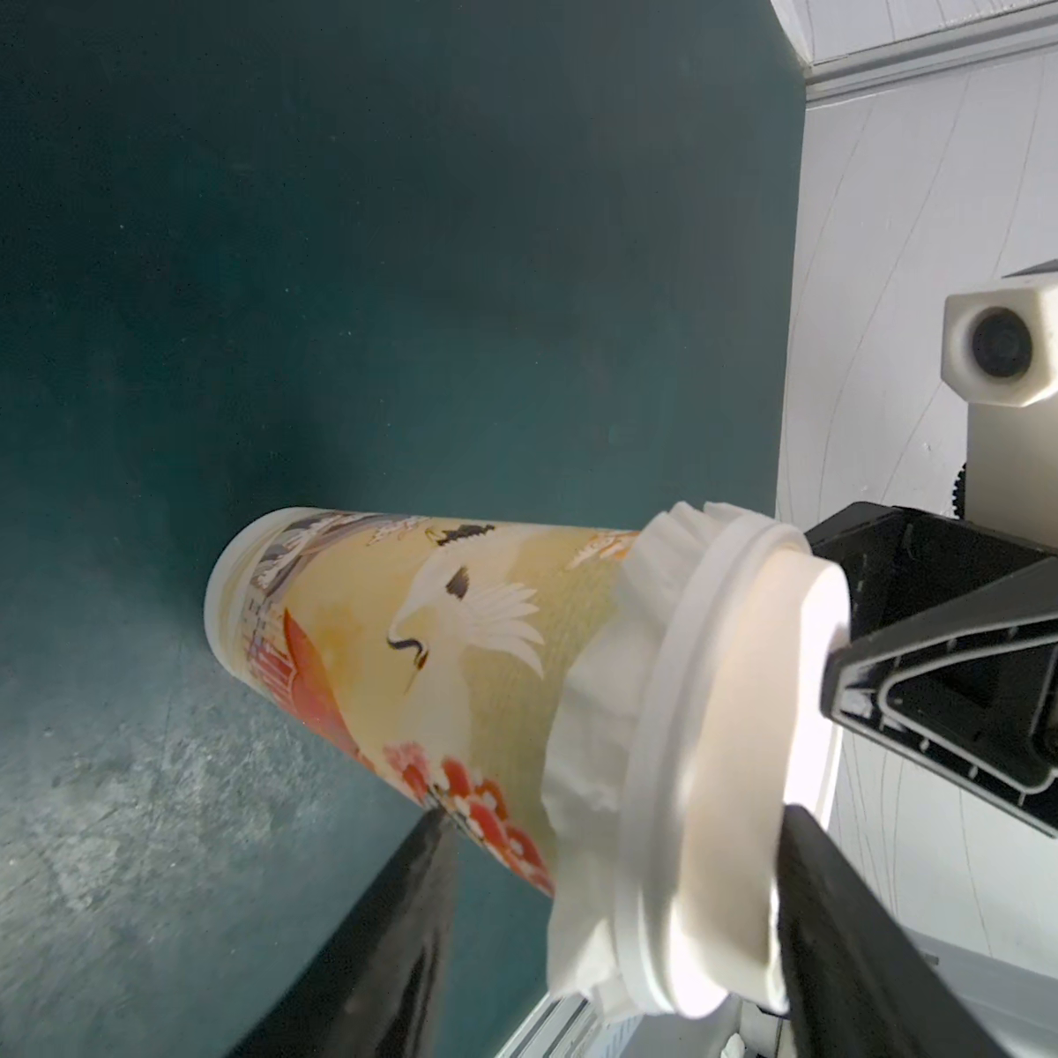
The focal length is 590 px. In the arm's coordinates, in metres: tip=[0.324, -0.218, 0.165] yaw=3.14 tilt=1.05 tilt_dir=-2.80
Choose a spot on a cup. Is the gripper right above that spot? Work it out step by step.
Cup: at (412, 629)
Going straight down, the gripper lands at: (509, 804)
Gap right in the picture ≈ 0.008 m, after correcting for the viewing angle (in raw pixels, the point is left of the landing spot)
Gap up in the picture ≈ 0.022 m
Picture right, in the arm's axes = (cos(yaw), sin(yaw)) = (cos(3.14), sin(3.14)) = (-1.000, 0.002)
Picture up, in the arm's axes = (-sin(yaw), cos(yaw)) = (-0.002, -1.000)
Move = gap right · picture right + gap up · picture up = 0.008 · (-1.000, 0.002) + 0.022 · (-0.002, -1.000) = (-0.008, -0.022) m
New position = tip + move = (0.324, -0.218) + (-0.008, -0.022) = (0.316, -0.240) m
Length of the move = √((-0.008)² + (-0.022)²) = 0.023 m
Lined up (within 0.02 m)? 0.023 ≥ 0.02, so no
